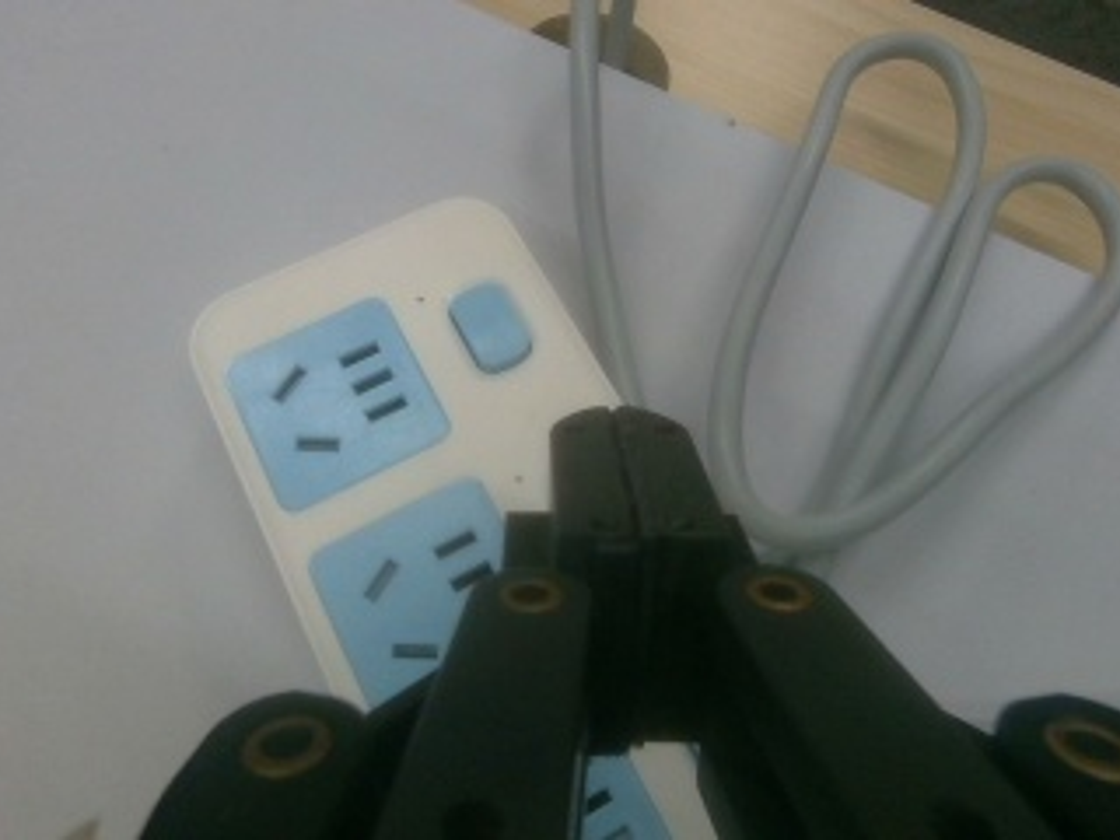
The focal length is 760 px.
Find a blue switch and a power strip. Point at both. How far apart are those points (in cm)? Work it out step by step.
Blue switch: pixel (481, 309), depth ≈ 15.0 cm
Power strip: pixel (393, 362), depth ≈ 14.9 cm
Offset in the image plane ≈ 2.0 cm
Depth offset = 15.0 - 14.9 = 0.1 cm
Distance = sqrt(offset in the image plane^2 + depth offset^2) = sqrt(2.0^2 + 0.1^2) = 2.0 cm
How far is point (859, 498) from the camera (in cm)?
16.3
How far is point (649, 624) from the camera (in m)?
0.078
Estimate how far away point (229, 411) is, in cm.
14.7
